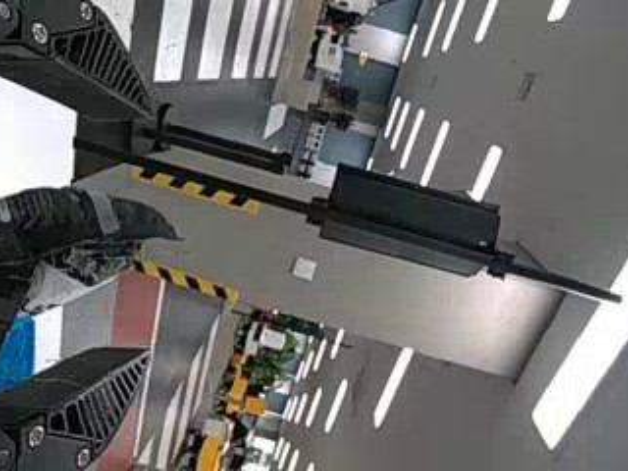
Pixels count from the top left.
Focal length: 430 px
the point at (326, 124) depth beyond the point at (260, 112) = 6.46 metres
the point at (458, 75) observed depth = 6.78 metres
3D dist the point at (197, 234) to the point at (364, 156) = 10.57 metres
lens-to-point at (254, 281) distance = 2.66 metres
